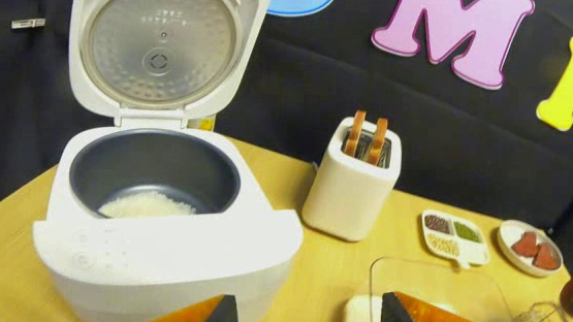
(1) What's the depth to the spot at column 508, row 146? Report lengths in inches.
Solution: About 27 inches.
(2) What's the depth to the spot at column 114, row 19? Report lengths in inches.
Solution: About 13 inches.
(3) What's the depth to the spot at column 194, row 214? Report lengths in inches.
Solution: About 19 inches.
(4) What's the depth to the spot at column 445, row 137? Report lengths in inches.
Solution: About 28 inches.
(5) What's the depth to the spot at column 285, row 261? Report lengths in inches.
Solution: About 10 inches.
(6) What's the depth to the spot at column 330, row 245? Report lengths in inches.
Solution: About 21 inches.
